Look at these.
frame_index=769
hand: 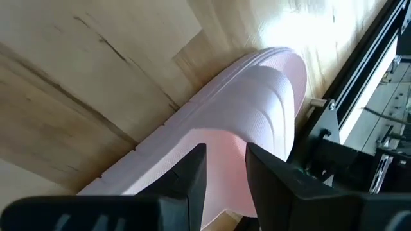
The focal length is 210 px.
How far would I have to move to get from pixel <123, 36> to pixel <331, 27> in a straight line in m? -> 0.254m
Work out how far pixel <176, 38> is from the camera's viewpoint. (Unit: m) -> 0.139m
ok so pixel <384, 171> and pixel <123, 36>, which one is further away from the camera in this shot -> Pixel <384, 171>
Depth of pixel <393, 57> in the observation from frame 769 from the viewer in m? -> 0.418m
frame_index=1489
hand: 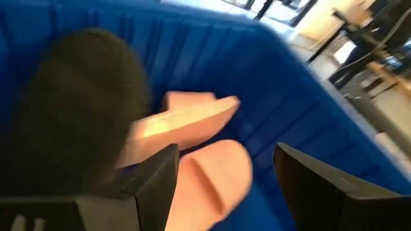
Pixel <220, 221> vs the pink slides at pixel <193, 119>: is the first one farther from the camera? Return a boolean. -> True
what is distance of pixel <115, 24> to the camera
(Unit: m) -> 0.213m
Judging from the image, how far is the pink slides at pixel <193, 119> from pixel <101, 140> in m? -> 0.105m
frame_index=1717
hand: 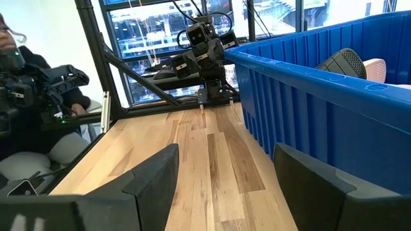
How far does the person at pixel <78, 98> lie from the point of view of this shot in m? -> 0.831m
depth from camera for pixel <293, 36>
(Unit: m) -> 0.535m
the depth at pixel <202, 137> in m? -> 0.560m
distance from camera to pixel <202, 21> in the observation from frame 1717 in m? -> 0.593m
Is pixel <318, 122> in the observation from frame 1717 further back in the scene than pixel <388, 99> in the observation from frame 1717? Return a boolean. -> True
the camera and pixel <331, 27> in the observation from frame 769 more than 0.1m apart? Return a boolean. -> True
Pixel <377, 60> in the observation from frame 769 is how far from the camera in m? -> 0.347m
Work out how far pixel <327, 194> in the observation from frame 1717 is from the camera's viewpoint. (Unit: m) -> 0.066m
